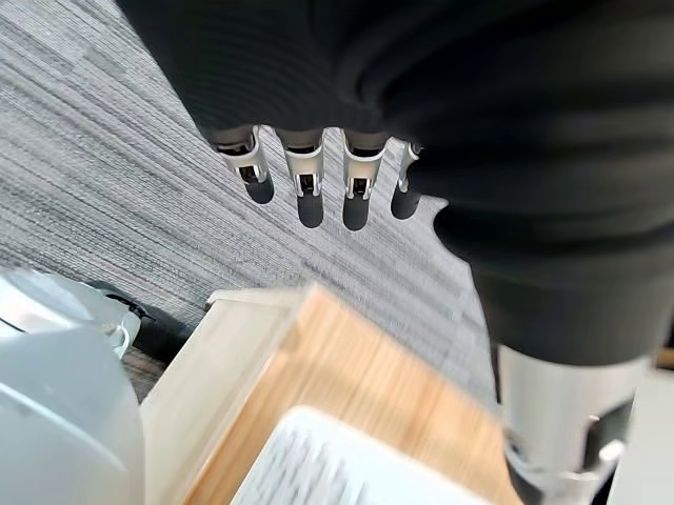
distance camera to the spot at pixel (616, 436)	7.3 cm.
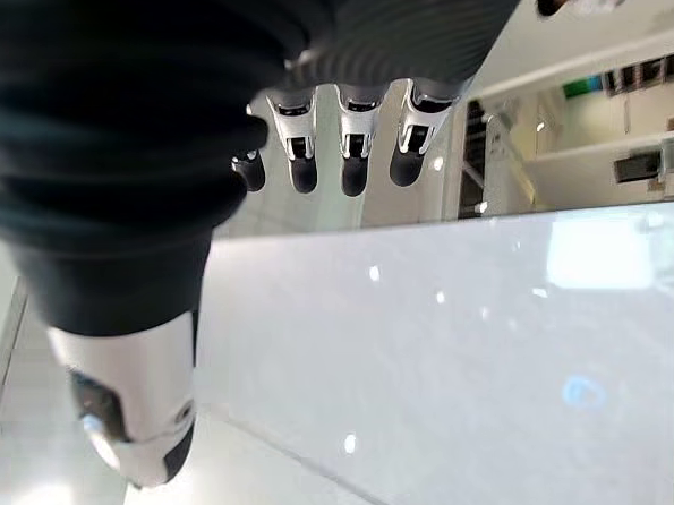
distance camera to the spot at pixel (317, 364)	91.0 cm.
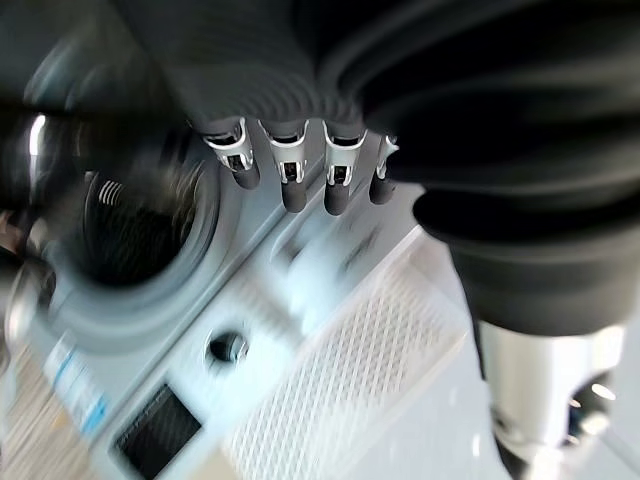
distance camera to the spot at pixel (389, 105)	6.4 cm.
